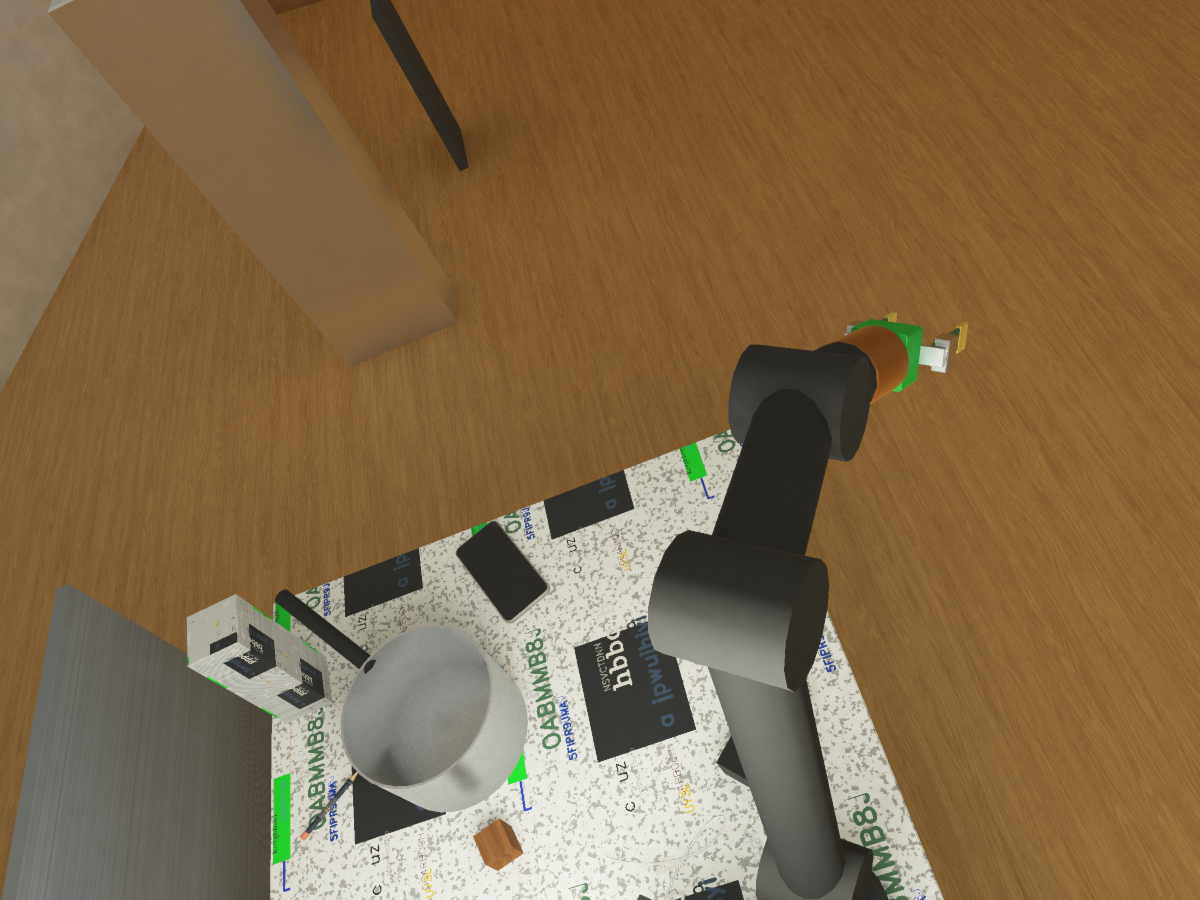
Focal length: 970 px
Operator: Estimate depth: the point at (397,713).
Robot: about 1.27m
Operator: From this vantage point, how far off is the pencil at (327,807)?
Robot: about 1.23m
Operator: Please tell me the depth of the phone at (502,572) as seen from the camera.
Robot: about 1.34m
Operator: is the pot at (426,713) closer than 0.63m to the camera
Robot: no
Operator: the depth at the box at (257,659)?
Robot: about 1.20m
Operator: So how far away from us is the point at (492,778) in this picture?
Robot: about 1.15m
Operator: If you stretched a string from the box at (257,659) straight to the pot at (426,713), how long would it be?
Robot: about 0.22m
